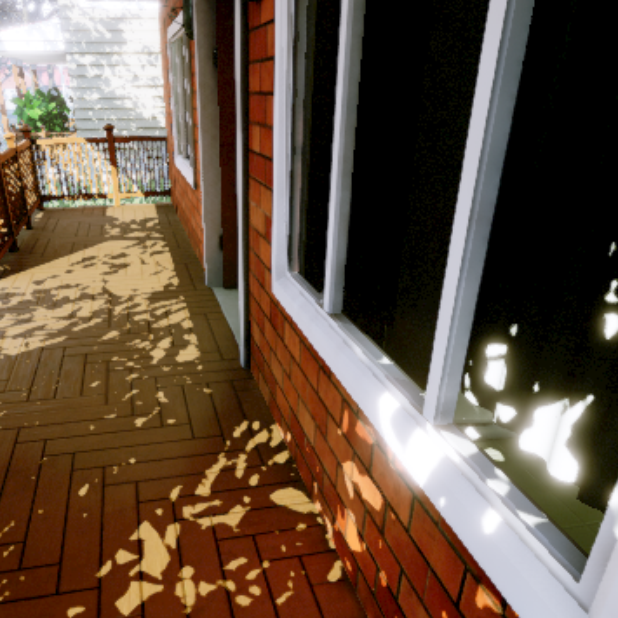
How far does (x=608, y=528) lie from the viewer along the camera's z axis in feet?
2.69

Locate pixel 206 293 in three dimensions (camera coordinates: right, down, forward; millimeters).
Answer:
(-887, -107, 4687)

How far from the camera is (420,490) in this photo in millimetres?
1345

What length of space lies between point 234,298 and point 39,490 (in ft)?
8.50

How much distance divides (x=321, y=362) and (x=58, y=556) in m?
1.20

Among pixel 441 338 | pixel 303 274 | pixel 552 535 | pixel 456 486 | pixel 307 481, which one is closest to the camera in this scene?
pixel 552 535

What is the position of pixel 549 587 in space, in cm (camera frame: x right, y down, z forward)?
(39, 47, 92)

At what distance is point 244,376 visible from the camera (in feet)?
10.8

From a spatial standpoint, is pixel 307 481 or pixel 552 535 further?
pixel 307 481

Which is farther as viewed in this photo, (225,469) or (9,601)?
(225,469)

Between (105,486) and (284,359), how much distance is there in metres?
0.97

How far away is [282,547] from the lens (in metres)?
1.98

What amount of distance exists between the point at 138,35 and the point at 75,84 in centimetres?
202

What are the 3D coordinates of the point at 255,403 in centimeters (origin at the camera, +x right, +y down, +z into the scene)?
(-31, 53, 299)

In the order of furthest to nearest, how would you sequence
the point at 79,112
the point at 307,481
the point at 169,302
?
the point at 79,112, the point at 169,302, the point at 307,481

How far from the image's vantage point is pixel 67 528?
199 cm

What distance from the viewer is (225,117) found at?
4362mm

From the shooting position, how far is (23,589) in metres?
1.70

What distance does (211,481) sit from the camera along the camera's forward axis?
233 centimetres

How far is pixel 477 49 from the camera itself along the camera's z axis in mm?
2390

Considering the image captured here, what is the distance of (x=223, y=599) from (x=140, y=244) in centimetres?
501

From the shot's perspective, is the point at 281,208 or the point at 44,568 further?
the point at 281,208

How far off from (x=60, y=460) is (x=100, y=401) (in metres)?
0.56
